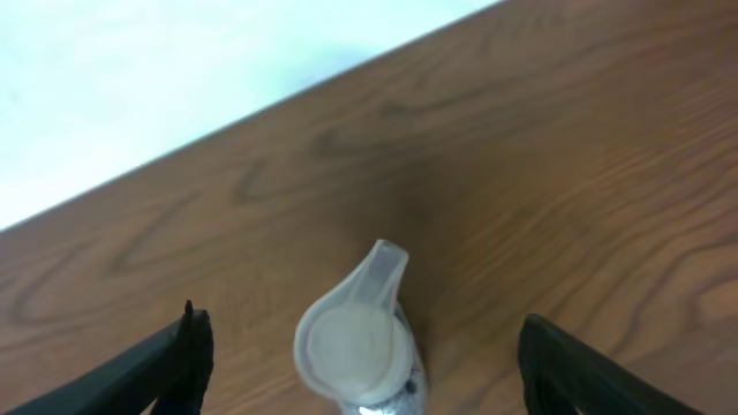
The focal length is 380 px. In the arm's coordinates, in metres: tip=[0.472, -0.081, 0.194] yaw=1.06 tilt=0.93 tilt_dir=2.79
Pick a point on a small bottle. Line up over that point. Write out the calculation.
Small bottle: at (358, 359)
Going straight down, the gripper lands at: (398, 365)
Offset right in the picture ≈ -0.013 m
Offset up in the picture ≈ 0.000 m
Picture right, in the arm's axes = (cos(yaw), sin(yaw)) = (cos(1.06), sin(1.06)) = (0.489, 0.872)
Picture up, in the arm's axes = (-sin(yaw), cos(yaw)) = (-0.872, 0.489)
Move = offset right * picture right + offset up * picture up = -0.013 * (0.489, 0.872) + 0.000 * (-0.872, 0.489) = (-0.006, -0.011) m
New position = tip + move = (0.472, -0.081) + (-0.006, -0.011) = (0.466, -0.092) m
Length of the move = sqrt((-0.006)^2 + (-0.011)^2) = 0.013 m
Lined up before the move (within 0.02 m)? 0.013 < 0.02, so yes
